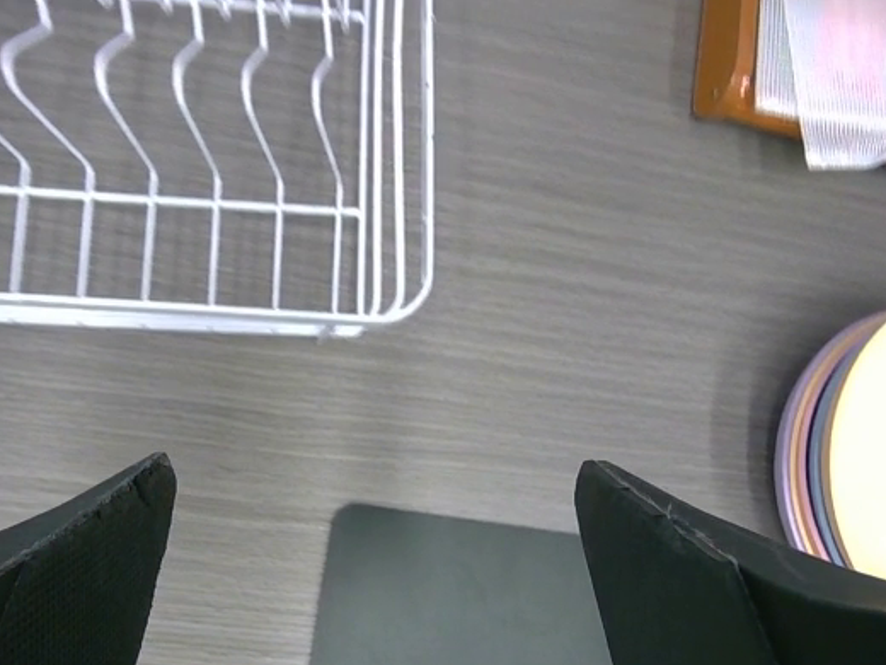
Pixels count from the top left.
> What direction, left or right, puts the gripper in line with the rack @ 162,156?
left
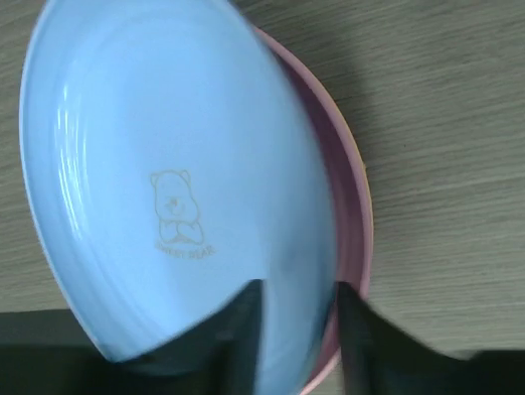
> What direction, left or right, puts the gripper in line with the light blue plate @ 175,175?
left
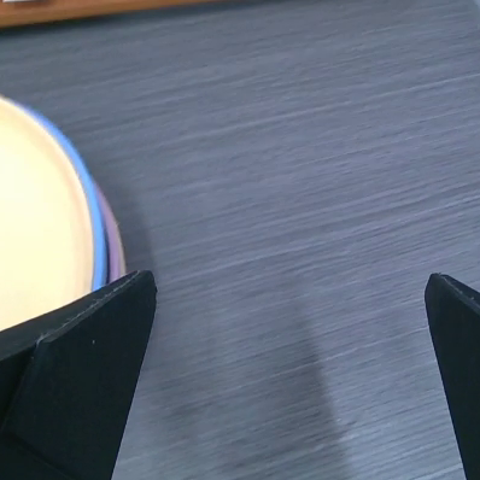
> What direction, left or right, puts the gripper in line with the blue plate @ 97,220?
left
